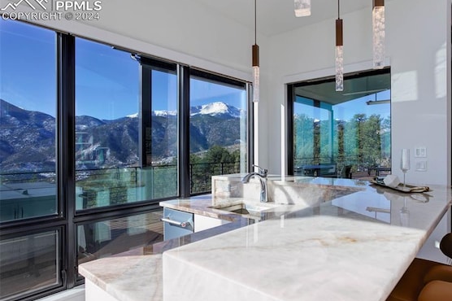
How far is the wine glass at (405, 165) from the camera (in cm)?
200.2
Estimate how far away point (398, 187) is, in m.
1.92
